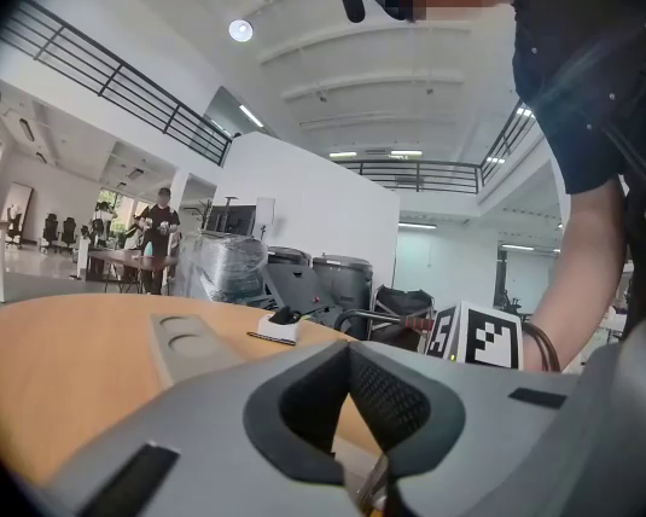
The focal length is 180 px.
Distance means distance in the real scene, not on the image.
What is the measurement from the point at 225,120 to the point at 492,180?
23.654ft

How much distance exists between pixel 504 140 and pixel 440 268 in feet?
11.35

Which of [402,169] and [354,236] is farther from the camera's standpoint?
[402,169]

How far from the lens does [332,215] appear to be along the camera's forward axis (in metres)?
2.79

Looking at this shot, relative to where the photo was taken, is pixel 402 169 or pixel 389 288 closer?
pixel 389 288

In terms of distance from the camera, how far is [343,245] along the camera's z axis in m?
2.68

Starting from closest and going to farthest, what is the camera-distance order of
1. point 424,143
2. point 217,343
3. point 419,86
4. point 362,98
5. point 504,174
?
point 217,343 < point 504,174 < point 419,86 < point 362,98 < point 424,143

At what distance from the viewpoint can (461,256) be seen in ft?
13.41

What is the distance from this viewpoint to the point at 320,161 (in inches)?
118.54

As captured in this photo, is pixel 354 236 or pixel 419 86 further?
pixel 419 86

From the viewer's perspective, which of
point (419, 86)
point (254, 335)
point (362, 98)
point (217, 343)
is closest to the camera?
point (217, 343)

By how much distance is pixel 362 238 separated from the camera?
259.6 centimetres

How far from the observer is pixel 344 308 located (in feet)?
5.39

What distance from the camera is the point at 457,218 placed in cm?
340.8

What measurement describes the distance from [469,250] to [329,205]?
410.1 centimetres

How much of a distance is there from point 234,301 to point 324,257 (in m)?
0.93

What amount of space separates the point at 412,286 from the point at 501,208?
9.538 ft

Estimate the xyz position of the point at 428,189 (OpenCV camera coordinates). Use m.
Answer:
(2.457, -1.642, 3.669)

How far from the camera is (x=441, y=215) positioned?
3512 mm

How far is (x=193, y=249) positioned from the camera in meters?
1.31

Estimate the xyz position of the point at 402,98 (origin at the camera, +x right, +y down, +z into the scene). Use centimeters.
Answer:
(213.1, -455.1, 374.1)

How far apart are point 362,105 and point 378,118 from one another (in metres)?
0.66

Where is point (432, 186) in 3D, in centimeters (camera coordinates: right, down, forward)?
(259.8, -171.7, 365.8)
